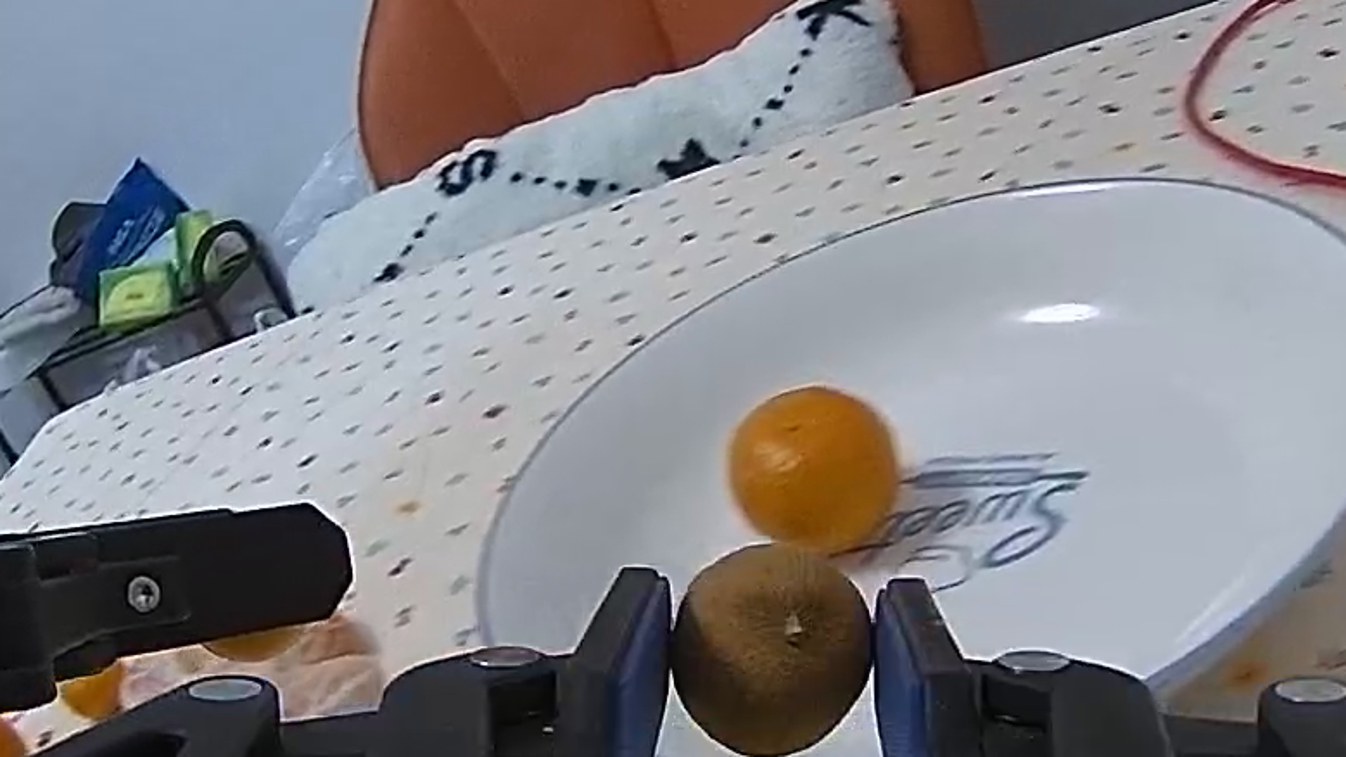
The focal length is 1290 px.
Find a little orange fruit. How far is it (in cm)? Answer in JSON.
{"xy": [806, 460], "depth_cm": 28.4}
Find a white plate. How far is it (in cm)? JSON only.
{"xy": [1132, 389], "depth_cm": 30.2}
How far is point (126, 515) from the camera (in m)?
0.49
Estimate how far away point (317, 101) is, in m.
2.02
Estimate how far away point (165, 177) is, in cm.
207.6
